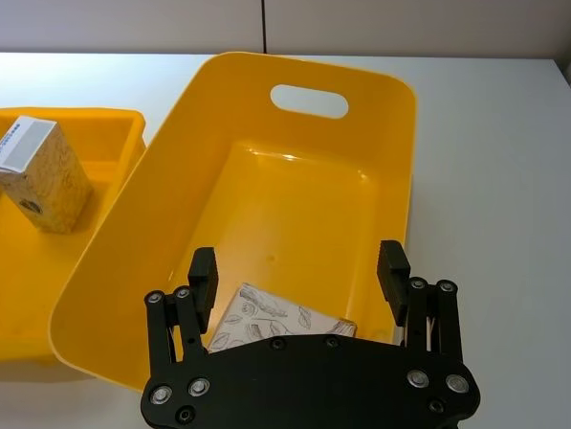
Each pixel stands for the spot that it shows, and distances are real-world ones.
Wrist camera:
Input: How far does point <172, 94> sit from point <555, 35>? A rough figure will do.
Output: 20 in
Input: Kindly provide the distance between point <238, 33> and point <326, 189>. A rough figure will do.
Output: 10 in
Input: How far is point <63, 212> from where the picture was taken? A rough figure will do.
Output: 15 in
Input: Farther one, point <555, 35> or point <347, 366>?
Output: point <555, 35>
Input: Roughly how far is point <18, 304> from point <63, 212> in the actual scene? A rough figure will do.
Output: 4 in
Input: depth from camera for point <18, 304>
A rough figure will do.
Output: 14 in
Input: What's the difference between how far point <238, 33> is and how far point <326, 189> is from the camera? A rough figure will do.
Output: 3 in
